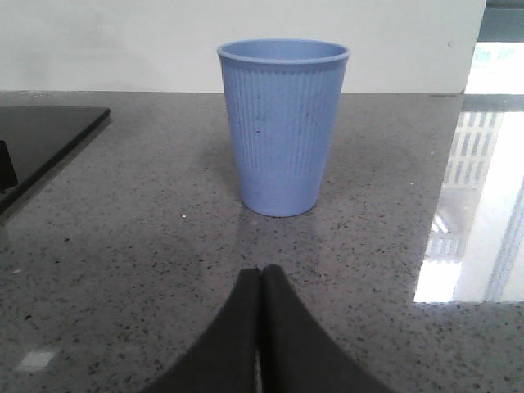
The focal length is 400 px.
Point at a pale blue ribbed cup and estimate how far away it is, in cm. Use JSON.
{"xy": [282, 123], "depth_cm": 23.8}
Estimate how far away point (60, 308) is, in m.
0.203
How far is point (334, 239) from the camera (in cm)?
25.8
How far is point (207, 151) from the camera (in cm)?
38.4
